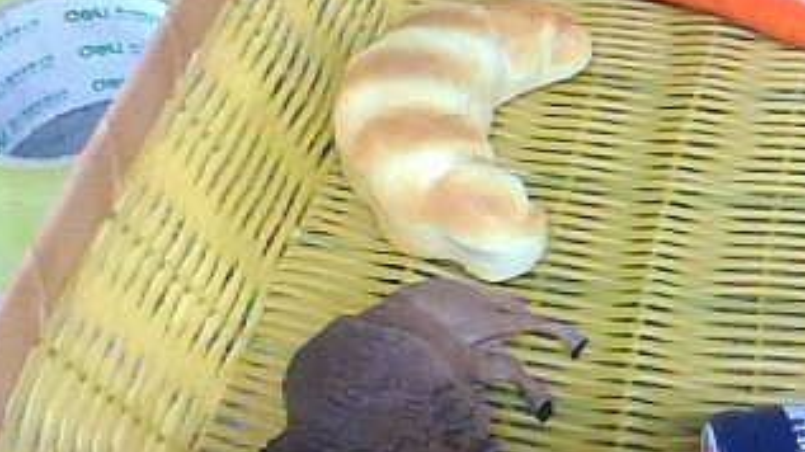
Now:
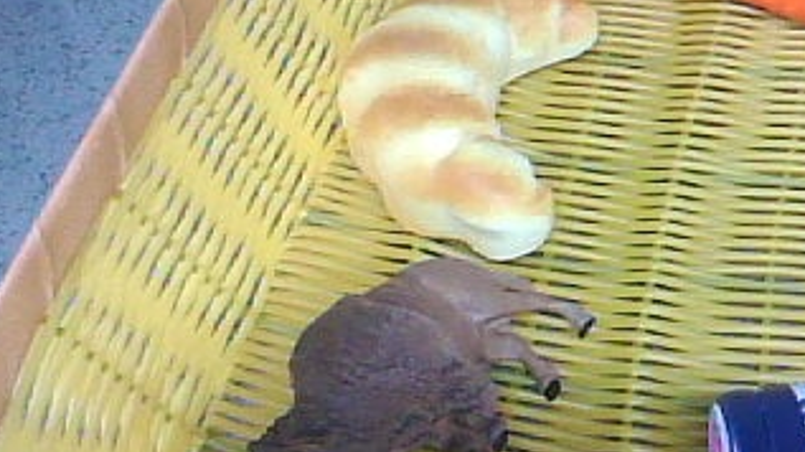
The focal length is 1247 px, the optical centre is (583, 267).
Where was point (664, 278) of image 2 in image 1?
[656, 298]
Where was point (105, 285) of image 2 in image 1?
[98, 307]
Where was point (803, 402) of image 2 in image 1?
[795, 421]
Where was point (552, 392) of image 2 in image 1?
[544, 413]
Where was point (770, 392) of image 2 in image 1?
[762, 412]
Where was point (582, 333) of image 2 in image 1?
[575, 354]
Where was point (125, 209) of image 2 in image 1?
[119, 231]
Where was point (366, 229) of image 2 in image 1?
[359, 250]
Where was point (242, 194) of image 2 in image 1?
[235, 215]
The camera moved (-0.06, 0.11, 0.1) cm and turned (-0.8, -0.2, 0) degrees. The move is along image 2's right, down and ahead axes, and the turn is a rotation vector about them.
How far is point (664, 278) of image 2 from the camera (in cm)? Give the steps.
Match in image 1: (656, 298)
Lens distortion: small
Without the rotation = (656, 298) rotated by (0.8, 0.2, 0) degrees = (660, 281)
Parallax in x = 660 − 664 = -4 px, too small to triangulate
Depth by eye ≈ 36.9 cm
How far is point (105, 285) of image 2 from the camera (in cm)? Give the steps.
Match in image 1: (98, 307)
Lens distortion: small
Without the rotation = (98, 307) rotated by (0.8, 0.2, 0) degrees = (103, 290)
Parallax in y = 290 − 285 = 5 px, too small to triangulate
Depth by eye ≈ 30.2 cm
